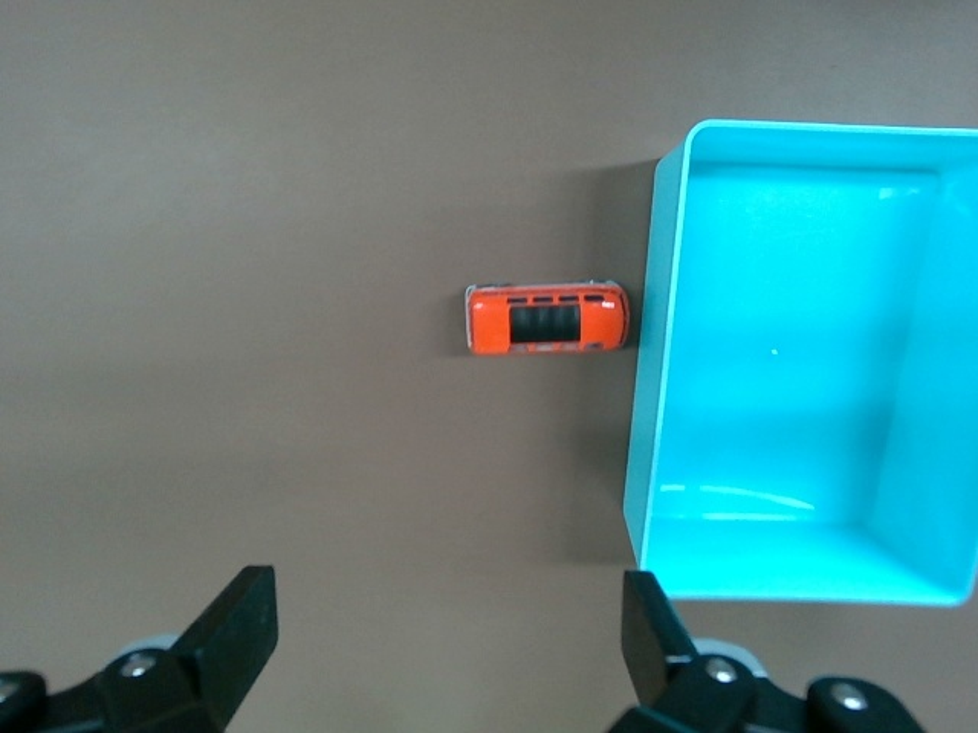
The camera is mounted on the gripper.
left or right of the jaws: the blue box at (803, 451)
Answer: Right.
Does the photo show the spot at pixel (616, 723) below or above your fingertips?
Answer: Below.
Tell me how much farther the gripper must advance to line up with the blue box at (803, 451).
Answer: Roughly 331 millimetres.
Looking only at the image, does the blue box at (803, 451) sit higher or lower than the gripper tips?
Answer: Higher.
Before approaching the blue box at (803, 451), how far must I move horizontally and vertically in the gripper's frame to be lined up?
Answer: Right: 278 millimetres, then down: 49 millimetres.
